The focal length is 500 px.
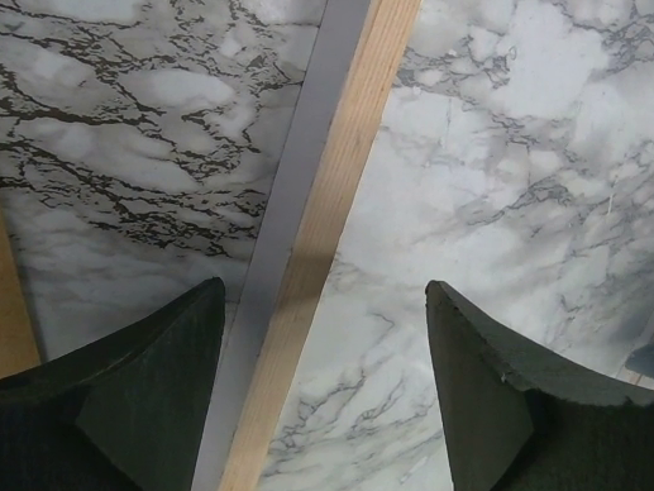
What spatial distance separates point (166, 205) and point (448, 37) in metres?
0.10

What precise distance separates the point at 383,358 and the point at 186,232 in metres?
0.11

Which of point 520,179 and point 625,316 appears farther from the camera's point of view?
point 625,316

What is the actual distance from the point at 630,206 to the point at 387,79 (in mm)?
201

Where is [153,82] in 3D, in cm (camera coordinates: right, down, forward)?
(-4.2, -3.9, 12.0)

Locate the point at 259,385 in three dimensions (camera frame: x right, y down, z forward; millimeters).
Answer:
(-21, 44, 158)

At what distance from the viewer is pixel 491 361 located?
8.6 cm

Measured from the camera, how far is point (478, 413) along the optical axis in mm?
91

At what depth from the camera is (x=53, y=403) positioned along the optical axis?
2.56 inches

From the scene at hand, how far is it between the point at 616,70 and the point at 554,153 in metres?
0.04

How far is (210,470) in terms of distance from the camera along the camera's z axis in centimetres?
17.0

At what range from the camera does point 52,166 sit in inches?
4.61

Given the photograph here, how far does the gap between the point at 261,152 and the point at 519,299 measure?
0.532ft

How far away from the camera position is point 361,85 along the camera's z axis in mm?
126

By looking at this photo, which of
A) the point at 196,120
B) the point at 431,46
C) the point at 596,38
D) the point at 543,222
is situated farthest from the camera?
the point at 543,222

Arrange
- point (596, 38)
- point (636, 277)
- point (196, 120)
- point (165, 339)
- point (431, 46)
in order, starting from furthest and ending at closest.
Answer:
point (636, 277), point (596, 38), point (431, 46), point (196, 120), point (165, 339)

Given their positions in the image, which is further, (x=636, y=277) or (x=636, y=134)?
(x=636, y=277)

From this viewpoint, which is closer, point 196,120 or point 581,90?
point 196,120

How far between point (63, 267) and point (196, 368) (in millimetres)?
43

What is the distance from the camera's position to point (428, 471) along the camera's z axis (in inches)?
10.75

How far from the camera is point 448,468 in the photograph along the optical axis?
11.14 inches

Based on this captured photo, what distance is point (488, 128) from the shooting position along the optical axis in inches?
7.18

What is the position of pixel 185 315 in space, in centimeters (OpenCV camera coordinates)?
(-3.3, 1.6, 11.6)
